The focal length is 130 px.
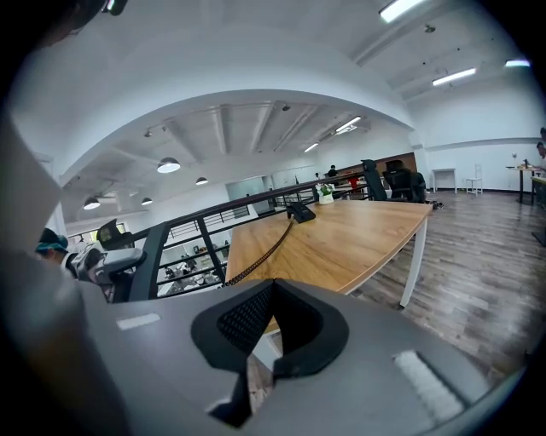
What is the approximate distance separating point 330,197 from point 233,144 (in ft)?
18.194

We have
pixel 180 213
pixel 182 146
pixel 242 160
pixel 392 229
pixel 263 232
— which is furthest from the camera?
pixel 242 160

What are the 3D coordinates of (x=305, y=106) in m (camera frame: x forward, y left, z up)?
(3.250, -0.943, 3.453)

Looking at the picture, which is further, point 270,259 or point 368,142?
point 368,142

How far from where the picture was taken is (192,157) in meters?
4.560

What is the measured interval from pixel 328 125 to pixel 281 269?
19.733ft

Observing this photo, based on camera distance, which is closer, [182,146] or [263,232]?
[263,232]

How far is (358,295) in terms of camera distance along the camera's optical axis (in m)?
0.871

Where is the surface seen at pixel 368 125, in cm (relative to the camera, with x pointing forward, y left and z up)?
(354.8, -338.6, 334.2)

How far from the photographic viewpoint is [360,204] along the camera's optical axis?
31.12 inches

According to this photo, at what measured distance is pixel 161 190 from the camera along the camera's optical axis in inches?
176.47

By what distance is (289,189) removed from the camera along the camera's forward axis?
52.89 inches

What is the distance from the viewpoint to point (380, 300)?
0.740m

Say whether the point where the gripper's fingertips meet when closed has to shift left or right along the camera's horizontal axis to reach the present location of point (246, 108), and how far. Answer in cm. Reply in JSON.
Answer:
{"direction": "left", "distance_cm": 82.4}

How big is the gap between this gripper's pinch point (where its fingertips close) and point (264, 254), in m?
0.383

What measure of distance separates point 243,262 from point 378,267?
0.422 metres

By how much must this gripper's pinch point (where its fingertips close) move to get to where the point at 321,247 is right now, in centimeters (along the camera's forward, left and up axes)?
(31.6, -16.3, -5.2)

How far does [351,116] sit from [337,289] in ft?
18.303

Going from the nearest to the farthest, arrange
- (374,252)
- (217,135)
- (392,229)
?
(374,252) < (392,229) < (217,135)

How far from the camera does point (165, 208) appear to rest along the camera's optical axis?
471.2 centimetres

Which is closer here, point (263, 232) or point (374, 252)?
point (374, 252)

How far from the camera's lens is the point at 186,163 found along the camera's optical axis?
4.774 m

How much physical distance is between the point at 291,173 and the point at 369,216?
6570 mm

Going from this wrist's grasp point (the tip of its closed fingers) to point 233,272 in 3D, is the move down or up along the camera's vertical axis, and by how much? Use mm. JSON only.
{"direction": "down", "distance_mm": 131}

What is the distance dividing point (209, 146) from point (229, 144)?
0.849 metres

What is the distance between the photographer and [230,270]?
41.3 centimetres

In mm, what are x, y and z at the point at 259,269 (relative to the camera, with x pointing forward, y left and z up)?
(389, 49, -167)
